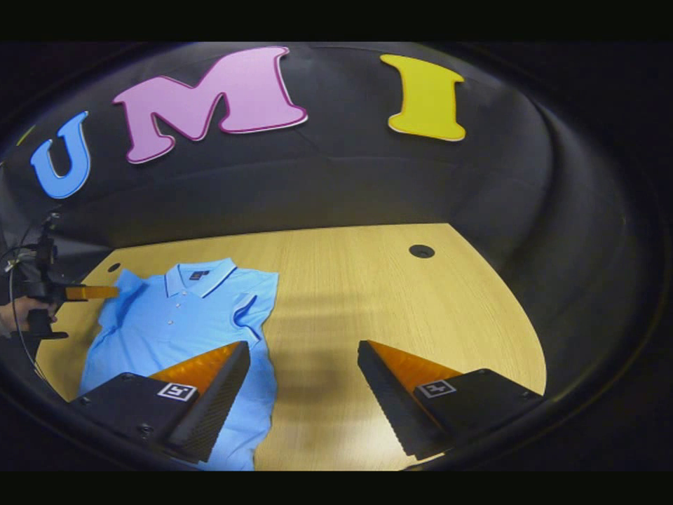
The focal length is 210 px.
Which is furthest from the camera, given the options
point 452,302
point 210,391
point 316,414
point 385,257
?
point 385,257

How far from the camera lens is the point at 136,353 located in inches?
7.76

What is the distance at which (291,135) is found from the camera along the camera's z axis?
1.128 feet

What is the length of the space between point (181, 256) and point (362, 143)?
0.545 meters

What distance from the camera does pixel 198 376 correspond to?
0.071 meters

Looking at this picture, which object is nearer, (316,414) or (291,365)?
(316,414)

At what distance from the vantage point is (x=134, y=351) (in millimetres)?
199

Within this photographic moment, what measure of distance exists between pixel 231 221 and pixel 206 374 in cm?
49.7

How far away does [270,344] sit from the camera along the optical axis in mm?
266

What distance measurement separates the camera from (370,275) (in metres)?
0.392

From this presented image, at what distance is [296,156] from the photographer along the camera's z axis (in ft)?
1.264

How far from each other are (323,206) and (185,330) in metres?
0.421

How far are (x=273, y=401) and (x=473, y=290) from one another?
0.405 meters

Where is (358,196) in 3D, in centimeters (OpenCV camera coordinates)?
(5.5, -14.8, 48.0)

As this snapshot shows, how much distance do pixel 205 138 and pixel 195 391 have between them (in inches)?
18.40

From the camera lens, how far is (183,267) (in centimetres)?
41.0

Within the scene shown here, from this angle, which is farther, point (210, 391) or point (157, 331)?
point (157, 331)

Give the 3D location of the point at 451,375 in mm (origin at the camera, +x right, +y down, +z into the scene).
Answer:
(66, 69, 78)

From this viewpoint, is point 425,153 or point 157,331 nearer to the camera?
point 157,331

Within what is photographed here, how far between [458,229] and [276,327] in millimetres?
566

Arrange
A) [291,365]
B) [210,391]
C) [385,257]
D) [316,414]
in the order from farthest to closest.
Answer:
[385,257] → [291,365] → [316,414] → [210,391]

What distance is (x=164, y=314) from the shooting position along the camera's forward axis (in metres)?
0.288

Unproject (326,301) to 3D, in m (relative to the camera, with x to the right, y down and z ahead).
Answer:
(-0.015, 0.091, 0.338)
